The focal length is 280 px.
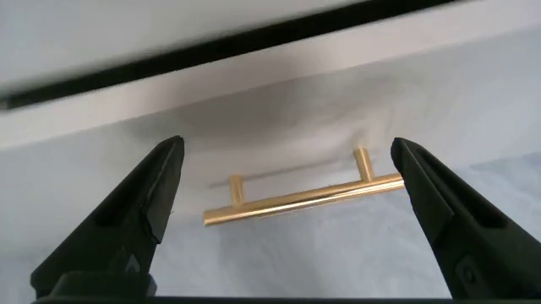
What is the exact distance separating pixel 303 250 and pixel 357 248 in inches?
4.81

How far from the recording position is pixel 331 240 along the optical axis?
2.070ft

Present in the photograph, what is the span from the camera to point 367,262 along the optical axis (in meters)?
0.617

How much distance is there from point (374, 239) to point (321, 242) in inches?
4.71

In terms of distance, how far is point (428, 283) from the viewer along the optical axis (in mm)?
596

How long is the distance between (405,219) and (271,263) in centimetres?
32.0

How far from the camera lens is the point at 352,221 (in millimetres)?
633

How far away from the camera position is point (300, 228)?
0.645 metres

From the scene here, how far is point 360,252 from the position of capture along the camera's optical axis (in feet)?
2.037

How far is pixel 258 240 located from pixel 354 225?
0.744 ft

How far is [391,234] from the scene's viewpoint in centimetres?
61.9

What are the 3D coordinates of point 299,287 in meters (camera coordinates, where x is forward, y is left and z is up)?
(0.625, -0.070, -0.309)

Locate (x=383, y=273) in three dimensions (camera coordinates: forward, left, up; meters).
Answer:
(0.610, -0.255, -0.270)

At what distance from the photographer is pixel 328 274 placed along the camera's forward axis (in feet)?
2.041

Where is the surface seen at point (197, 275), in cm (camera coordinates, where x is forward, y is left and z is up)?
(65.4, 17.0, -29.5)

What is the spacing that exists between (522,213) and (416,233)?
0.751 ft

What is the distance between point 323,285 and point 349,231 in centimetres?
13.4

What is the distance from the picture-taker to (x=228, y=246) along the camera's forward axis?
0.659m
